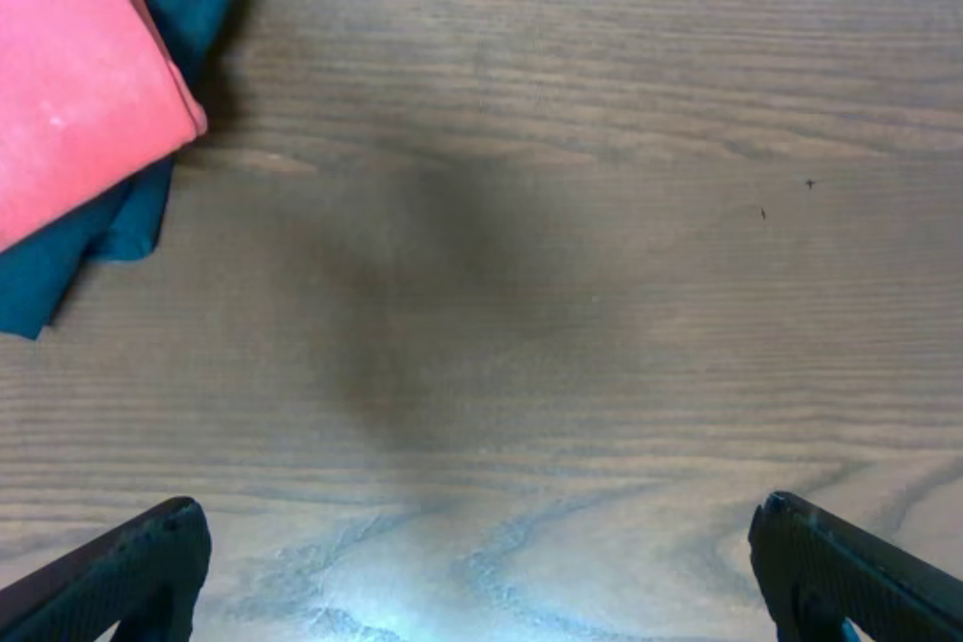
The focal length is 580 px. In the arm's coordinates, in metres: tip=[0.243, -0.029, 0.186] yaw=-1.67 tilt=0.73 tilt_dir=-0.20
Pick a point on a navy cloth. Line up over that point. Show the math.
Navy cloth: at (8, 293)
Where the gripper would land: (441, 499)
Gap right in the picture: about -0.194 m
Gap up in the picture: about 0.086 m
Picture right, in the arm's axes = (cos(yaw), sin(yaw)) = (cos(-1.67), sin(-1.67)) = (-0.099, -0.995)
Picture up, in the arm's axes = (-sin(yaw), cos(yaw)) = (0.995, -0.099)
Move = gap right * picture right + gap up * picture up = -0.194 * (-0.099, -0.995) + 0.086 * (0.995, -0.099) = (0.105, 0.185) m
New position = tip + move = (0.243, -0.029) + (0.105, 0.185) = (0.348, 0.156) m
Distance to move = sqrt(0.105^2 + 0.185^2) = 0.213 m
Lined up before moving (within 0.02 m)? 0.213 >= 0.02, so no
